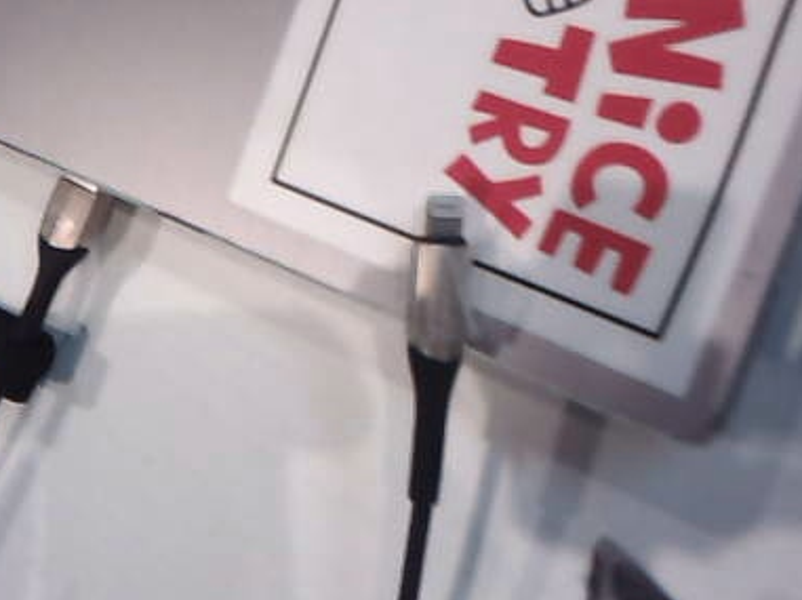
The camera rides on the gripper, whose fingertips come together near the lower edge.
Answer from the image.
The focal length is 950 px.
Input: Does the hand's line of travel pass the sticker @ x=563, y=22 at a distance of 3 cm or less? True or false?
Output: false
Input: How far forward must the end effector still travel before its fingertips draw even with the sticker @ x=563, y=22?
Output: approx. 9.2 cm
